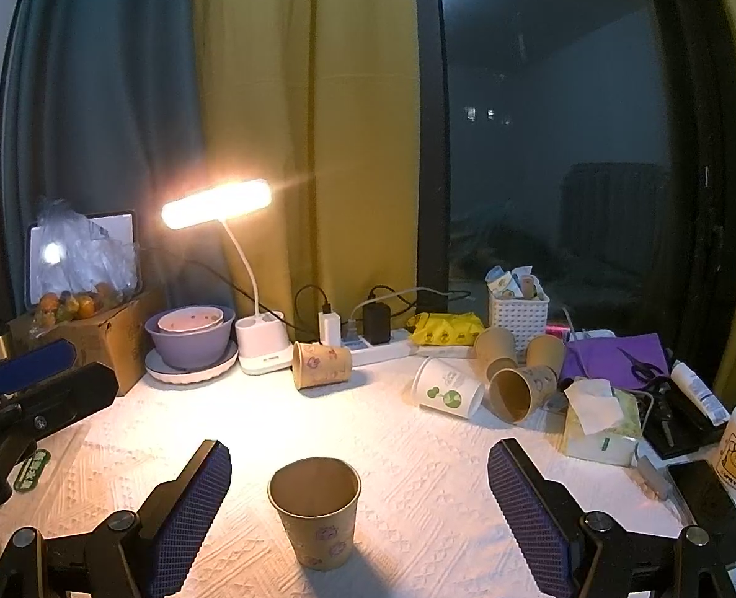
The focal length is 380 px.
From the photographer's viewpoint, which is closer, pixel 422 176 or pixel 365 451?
pixel 365 451

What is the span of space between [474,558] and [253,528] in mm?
208

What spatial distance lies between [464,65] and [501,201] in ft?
0.972

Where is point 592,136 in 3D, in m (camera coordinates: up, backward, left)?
(0.413, -0.757, -0.545)

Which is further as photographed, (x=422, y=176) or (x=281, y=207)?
(x=422, y=176)

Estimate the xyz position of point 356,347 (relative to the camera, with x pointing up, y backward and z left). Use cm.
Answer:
(-8.6, -66.6, 2.0)

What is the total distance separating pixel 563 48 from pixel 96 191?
107.1cm

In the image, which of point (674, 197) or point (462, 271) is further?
point (674, 197)

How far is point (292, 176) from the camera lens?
61.3 cm

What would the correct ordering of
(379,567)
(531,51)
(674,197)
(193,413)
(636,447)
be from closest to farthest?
(379,567), (636,447), (193,413), (531,51), (674,197)

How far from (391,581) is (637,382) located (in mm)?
468

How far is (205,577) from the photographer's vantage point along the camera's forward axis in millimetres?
241

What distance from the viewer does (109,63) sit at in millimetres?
498

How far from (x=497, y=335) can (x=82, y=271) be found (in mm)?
725

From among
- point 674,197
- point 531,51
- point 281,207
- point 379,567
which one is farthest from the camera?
point 674,197

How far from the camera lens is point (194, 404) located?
1.689 ft

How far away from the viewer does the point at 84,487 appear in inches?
12.41

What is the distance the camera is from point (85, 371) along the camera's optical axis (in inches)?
4.60

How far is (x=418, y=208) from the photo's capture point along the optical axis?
2.139 feet

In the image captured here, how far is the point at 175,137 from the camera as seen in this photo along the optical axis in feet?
1.877

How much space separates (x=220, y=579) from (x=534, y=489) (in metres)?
0.300

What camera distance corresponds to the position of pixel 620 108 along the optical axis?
756 mm

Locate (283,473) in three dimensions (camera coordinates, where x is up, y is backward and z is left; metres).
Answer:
(-0.141, -0.282, 0.069)
